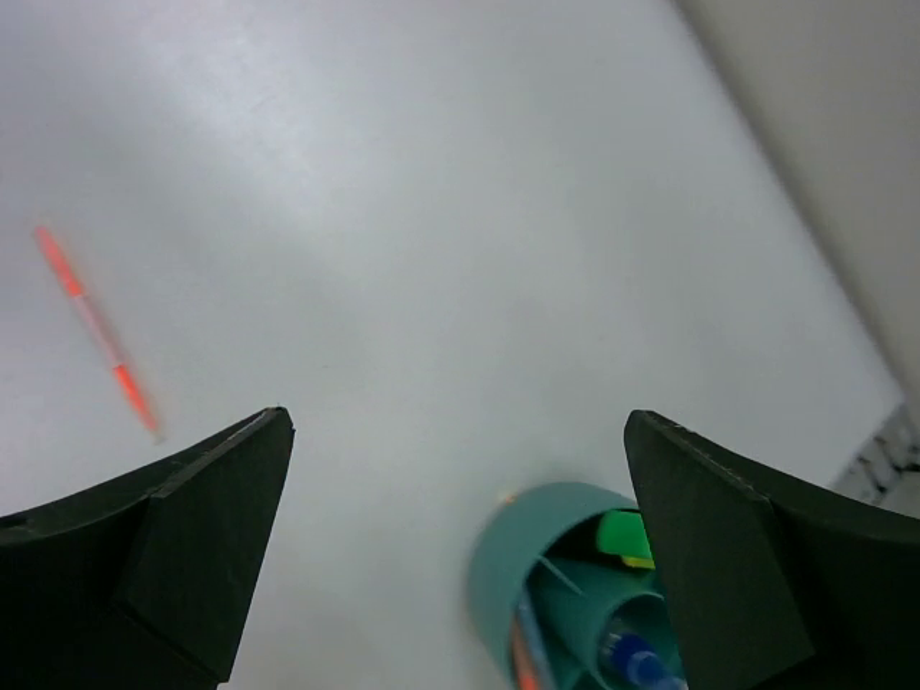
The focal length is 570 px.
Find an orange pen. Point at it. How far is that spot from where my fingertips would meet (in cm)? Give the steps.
Where the fingertips would meet: at (455, 422), depth ≈ 14.9 cm
Orange pen: at (49, 245), depth ≈ 33.4 cm
Forward = object depth - fingertip depth = 33.4 - 14.9 = 18.5 cm
Right of the fingertips ≈ -24.2 cm
Down from the fingertips ≈ -7.9 cm
Total distance = sqrt(forward^2 + right^2 + down^2) = sqrt(18.5^2 + (-24.2)^2 + (-7.9)^2) = 31.5 cm
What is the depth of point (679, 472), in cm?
11.1
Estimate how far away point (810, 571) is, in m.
0.07
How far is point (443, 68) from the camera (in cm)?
40.3
